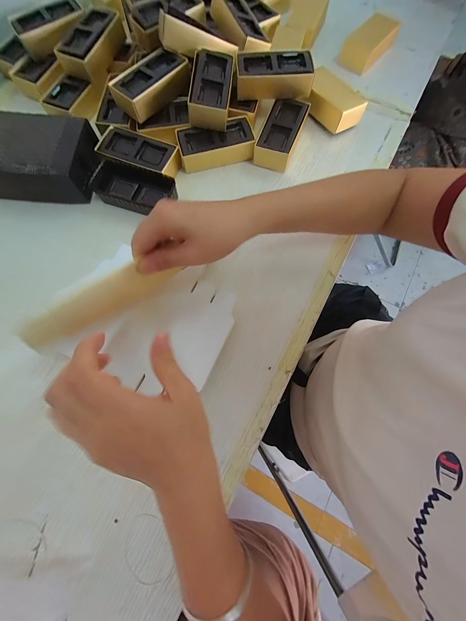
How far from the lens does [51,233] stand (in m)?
0.34

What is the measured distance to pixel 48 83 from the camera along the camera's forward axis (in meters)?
0.38

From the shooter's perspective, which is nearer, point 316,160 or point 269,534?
point 316,160

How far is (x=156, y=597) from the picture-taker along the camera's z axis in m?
0.22

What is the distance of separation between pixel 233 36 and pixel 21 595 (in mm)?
766

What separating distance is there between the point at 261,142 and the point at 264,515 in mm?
1083

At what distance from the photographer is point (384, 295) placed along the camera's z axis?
3.547 ft

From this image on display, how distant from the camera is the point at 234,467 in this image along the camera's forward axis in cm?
25.3

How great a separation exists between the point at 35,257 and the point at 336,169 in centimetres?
49.3

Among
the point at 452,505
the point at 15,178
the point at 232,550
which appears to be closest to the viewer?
the point at 452,505

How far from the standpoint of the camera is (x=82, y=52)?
0.34 m

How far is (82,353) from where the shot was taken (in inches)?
5.63

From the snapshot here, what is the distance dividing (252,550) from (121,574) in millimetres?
479

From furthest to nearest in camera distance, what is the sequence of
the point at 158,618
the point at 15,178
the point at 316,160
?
the point at 316,160 > the point at 15,178 > the point at 158,618

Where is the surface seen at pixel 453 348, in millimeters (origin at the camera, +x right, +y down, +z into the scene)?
(170, 29, 173)

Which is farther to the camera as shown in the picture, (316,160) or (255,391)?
(316,160)

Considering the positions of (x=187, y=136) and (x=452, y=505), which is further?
(x=187, y=136)

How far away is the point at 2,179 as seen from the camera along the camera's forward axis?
0.31 metres

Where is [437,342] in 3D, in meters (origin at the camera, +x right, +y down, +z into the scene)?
(0.166, 0.026, 0.183)

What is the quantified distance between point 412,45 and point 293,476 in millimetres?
894

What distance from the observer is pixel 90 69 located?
1.171 feet

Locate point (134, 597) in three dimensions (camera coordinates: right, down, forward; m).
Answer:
(-0.096, 0.279, 0.219)

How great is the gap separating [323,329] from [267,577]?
55.8 centimetres
